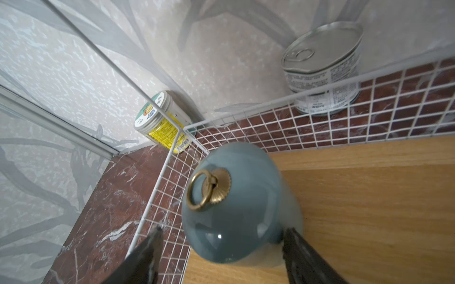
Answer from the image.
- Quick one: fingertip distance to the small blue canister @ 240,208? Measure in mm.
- About 21 mm
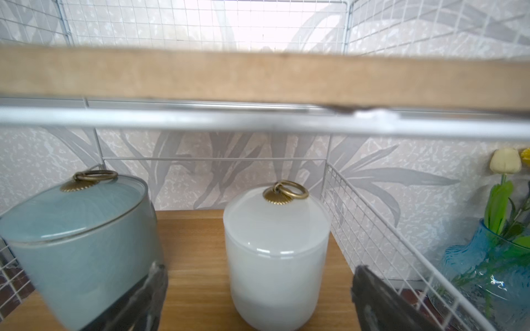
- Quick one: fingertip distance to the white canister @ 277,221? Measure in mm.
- About 30 mm
